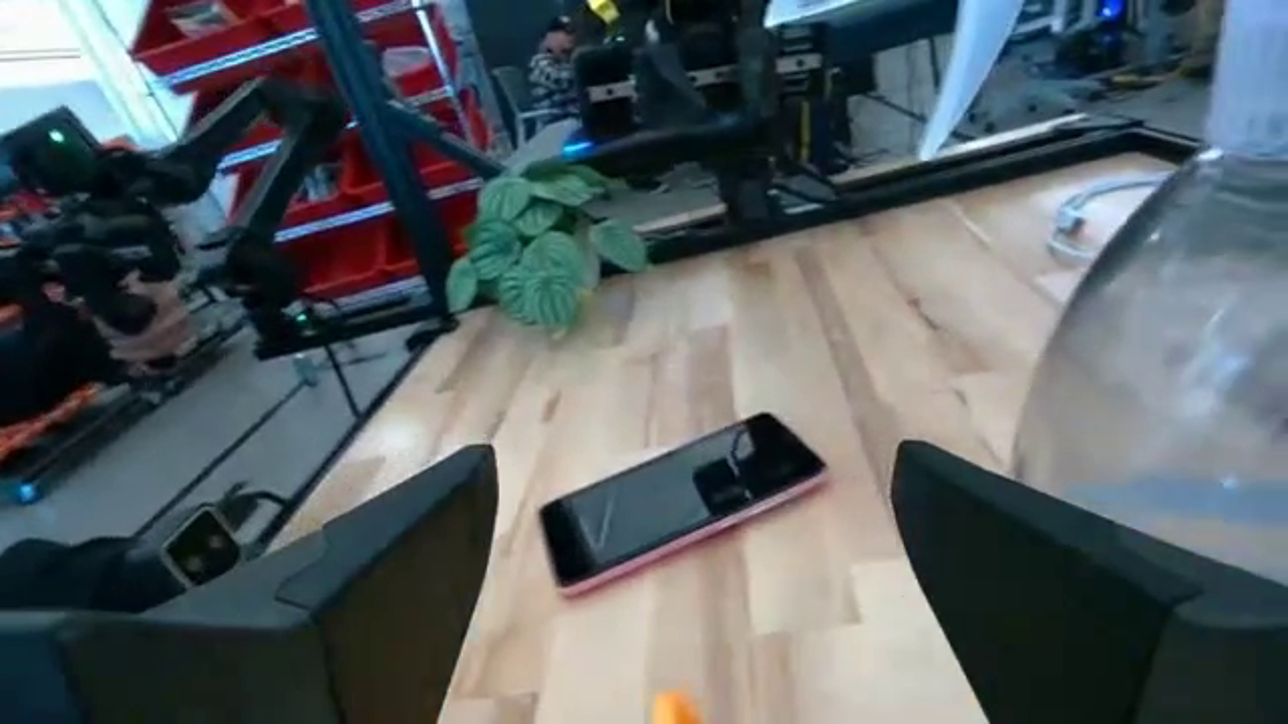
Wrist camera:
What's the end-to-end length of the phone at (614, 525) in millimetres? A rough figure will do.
Approximately 155 mm.

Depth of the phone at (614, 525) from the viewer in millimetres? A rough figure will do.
Depth: 357 mm.

